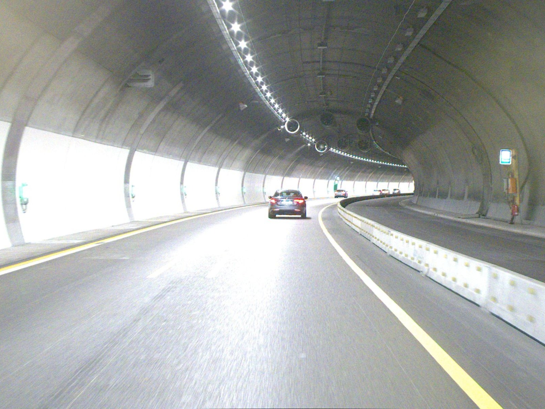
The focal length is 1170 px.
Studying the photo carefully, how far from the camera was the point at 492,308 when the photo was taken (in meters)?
14.2

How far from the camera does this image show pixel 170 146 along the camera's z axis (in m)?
56.9

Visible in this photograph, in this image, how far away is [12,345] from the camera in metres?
11.3

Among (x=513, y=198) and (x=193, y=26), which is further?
(x=513, y=198)

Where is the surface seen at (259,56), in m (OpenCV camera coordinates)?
(-0.57, -6.53, 51.78)

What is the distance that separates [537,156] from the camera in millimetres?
48502

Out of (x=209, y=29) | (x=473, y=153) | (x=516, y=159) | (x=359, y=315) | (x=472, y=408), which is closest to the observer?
(x=472, y=408)

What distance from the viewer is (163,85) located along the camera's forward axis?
39503 mm

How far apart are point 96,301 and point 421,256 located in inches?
324

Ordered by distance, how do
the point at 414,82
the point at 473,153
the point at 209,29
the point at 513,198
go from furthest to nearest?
the point at 473,153, the point at 414,82, the point at 513,198, the point at 209,29

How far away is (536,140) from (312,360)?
127 feet

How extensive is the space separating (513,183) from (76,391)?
4822 cm

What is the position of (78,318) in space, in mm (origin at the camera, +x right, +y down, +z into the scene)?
(-2225, 1301, 13436)

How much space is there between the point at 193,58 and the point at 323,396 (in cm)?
3613

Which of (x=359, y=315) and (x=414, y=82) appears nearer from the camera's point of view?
(x=359, y=315)

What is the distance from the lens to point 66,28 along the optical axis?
2683cm

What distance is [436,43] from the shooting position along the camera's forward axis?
4682 centimetres

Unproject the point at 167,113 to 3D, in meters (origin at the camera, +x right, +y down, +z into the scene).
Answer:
(-4.51, -3.88, 49.99)

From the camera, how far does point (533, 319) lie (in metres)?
11.9

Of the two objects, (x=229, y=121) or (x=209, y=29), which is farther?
(x=229, y=121)

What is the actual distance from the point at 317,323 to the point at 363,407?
495 centimetres

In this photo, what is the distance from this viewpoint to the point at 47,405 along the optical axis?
8.08 metres

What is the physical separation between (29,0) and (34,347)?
13.2 metres
